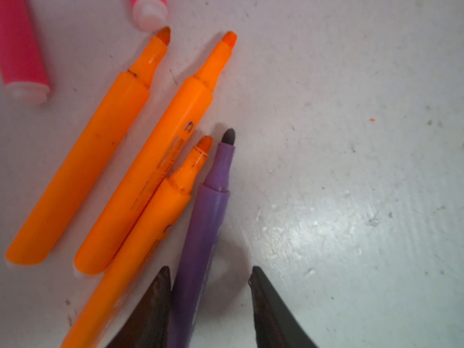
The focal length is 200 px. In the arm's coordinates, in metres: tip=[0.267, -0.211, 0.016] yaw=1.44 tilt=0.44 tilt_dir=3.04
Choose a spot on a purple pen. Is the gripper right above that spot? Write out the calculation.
Purple pen: pixel (207, 219)
Where the gripper would land: (208, 281)
Error right in the picture ≈ 0.000 m
Error up in the picture ≈ 0.029 m
Picture right, in the arm's axes = (cos(yaw), sin(yaw)) = (cos(1.44), sin(1.44)) = (0.130, 0.991)
Picture up, in the arm's axes = (-sin(yaw), cos(yaw)) = (-0.991, 0.130)
Move = error right × picture right + error up × picture up = 0.000 × (0.130, 0.991) + 0.029 × (-0.991, 0.130) = (-0.029, 0.004) m
Target = tip + move = (0.267, -0.211) + (-0.029, 0.004) = (0.238, -0.207) m
Distance to move = √((-0.029)² + 0.004²) = 0.029 m
Lined up (within 0.02 m)? 0.029 ≥ 0.02, so no
